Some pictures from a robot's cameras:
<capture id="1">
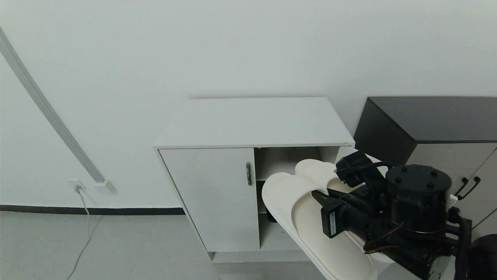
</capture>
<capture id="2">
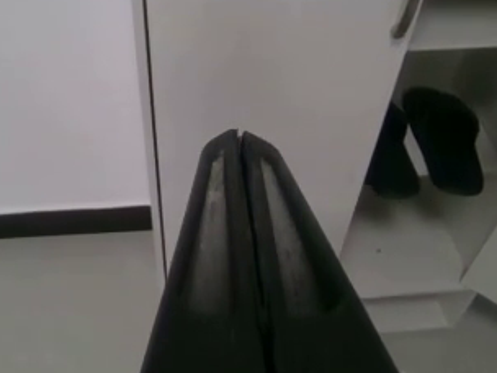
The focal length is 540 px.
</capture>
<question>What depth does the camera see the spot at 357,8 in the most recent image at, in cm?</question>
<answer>45.9 centimeters.</answer>
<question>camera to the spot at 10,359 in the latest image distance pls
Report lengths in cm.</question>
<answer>85.8 centimeters.</answer>
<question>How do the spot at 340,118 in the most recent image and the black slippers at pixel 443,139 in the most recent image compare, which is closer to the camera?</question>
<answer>The spot at 340,118 in the most recent image.</answer>
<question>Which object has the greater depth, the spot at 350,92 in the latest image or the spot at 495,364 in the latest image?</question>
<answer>The spot at 495,364 in the latest image.</answer>
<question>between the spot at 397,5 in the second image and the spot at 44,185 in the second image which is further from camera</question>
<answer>The spot at 44,185 in the second image.</answer>
